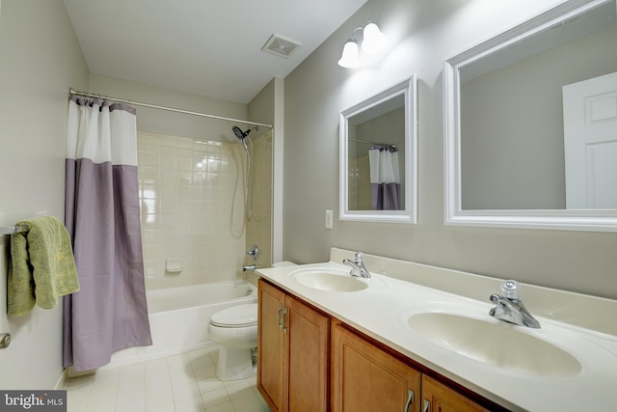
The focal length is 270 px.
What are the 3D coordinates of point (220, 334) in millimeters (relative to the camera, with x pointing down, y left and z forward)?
(865, 595, 1813)

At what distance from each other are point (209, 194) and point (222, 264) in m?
0.81

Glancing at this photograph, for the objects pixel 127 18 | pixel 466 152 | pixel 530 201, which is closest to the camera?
pixel 530 201

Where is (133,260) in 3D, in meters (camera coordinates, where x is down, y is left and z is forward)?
(0.43, 1.37, 2.10)

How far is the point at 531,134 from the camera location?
3.11 ft

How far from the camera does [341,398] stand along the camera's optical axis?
2.97 ft

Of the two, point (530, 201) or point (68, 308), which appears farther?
point (68, 308)

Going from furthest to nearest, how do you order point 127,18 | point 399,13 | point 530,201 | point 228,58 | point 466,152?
point 228,58, point 127,18, point 399,13, point 466,152, point 530,201

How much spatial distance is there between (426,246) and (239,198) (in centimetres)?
241

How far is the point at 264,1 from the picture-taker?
1.63 m

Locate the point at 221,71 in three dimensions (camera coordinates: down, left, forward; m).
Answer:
(-1.23, 0.80, 2.46)

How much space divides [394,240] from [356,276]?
274 millimetres

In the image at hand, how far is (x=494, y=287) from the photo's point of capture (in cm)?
96

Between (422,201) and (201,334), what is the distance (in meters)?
2.10

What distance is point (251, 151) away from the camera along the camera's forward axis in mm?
3125

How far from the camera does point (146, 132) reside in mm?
2713

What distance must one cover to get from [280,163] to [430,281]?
5.76ft

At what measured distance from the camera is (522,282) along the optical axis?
93 cm

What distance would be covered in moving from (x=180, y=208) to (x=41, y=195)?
1.48m

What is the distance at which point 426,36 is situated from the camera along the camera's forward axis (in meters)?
1.26

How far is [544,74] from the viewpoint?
93 centimetres

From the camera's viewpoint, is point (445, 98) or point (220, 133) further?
point (220, 133)

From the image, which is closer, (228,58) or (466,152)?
(466,152)
